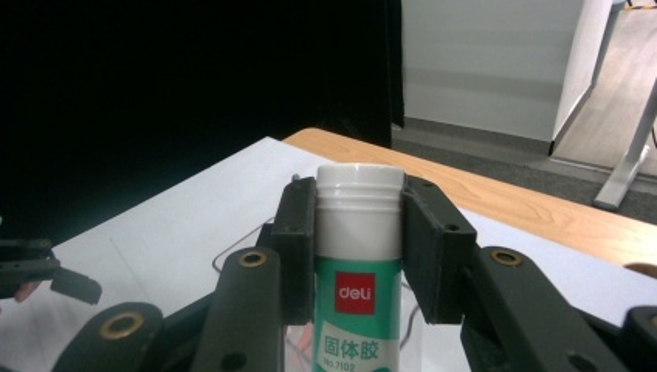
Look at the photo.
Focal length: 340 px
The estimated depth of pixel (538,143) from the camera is 150.1 cm.
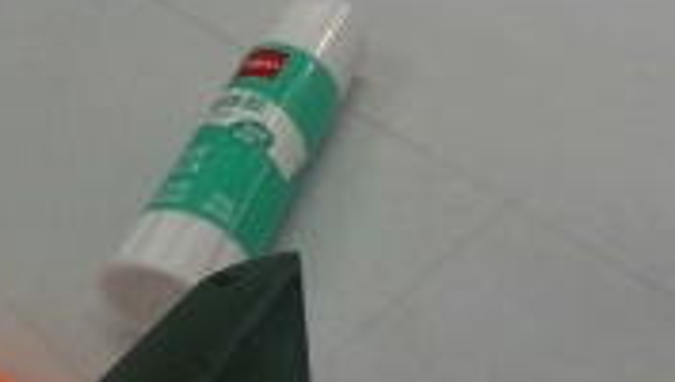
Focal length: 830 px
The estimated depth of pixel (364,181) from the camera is 20.6 cm.
